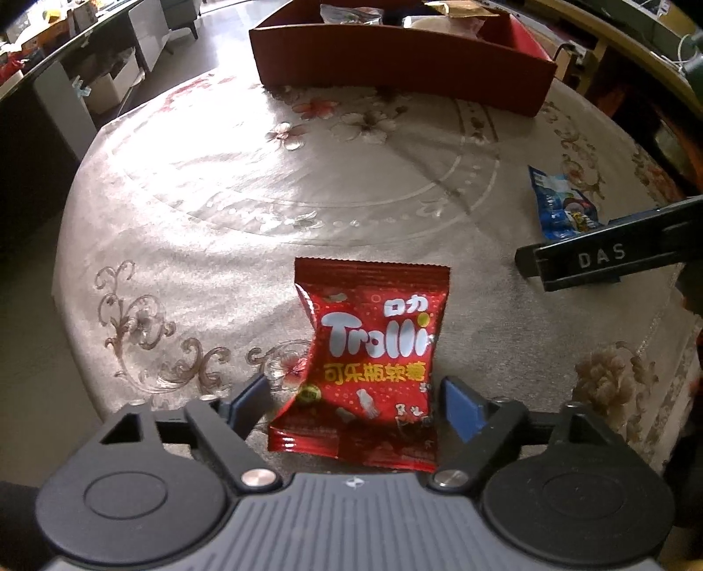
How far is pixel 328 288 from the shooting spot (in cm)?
15.0

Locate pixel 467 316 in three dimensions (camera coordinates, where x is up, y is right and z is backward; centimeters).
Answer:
(-0.6, 6.1, -16.9)

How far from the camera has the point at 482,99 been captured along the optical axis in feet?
0.807

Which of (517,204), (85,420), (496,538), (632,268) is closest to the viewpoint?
(496,538)

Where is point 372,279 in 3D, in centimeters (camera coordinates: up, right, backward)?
(1.2, 0.8, -15.0)

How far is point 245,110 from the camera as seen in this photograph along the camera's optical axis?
0.248 metres

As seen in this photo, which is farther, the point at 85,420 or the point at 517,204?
the point at 517,204

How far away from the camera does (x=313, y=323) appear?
0.480ft

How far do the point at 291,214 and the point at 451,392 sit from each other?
14.0 cm

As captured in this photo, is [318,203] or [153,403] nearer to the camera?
[153,403]

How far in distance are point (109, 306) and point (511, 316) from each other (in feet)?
0.819

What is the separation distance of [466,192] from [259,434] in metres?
0.194

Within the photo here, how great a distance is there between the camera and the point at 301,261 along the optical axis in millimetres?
149

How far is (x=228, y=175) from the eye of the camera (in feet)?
0.698

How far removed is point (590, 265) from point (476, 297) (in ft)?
0.222

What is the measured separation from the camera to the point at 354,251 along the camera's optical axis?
18.5cm

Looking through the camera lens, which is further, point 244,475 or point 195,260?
point 195,260

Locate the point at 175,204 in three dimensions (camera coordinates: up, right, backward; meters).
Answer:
(0.072, -0.128, -0.203)

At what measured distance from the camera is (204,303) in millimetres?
171

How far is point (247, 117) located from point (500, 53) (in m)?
0.229

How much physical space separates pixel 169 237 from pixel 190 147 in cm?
9.8

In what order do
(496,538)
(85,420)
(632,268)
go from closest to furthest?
(496,538) → (632,268) → (85,420)

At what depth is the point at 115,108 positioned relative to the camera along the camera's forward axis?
55.7 cm
